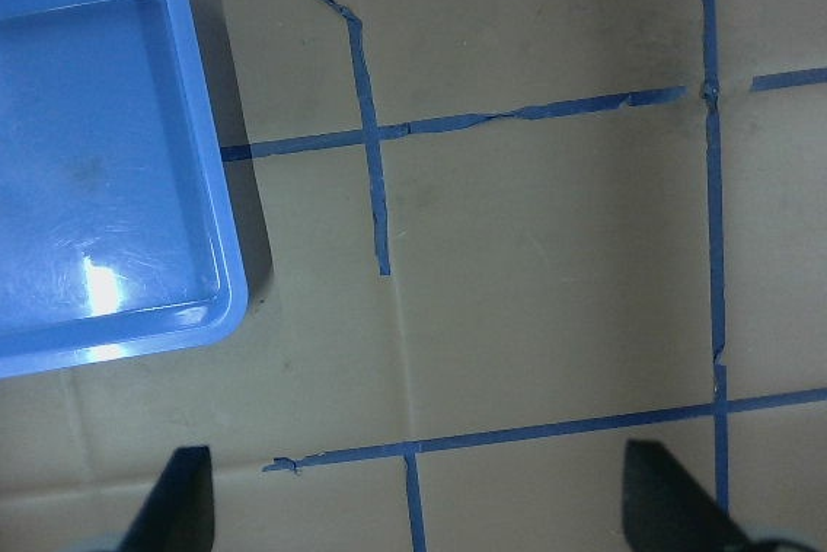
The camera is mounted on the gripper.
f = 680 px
[INFO] wrist cam up-down from the tool axis to the blue tray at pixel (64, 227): up by 0.5 in
[INFO] the blue tray camera distance: 18.9 in
[INFO] the blue tray left/right of gripper: left
